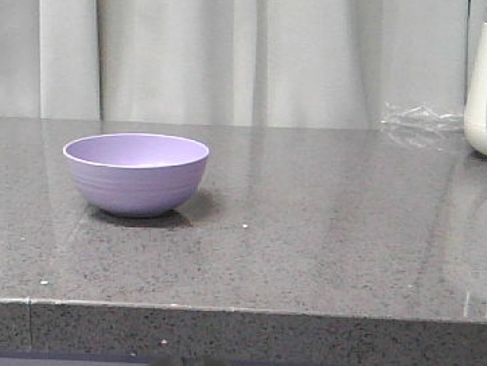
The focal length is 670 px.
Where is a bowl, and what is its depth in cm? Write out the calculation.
Pixel: (132, 174)
Edge pixels: (71, 175), (202, 175)
Size in pixels = 202 − 71 = 131 px
True size ≈ 11.3 cm
Depth = focal length × true size ÷ size in pixels = 670 × 11.3 ÷ 131 = 57.8 cm
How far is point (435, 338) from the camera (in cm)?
44.0
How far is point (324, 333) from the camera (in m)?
0.443
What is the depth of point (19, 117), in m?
1.041
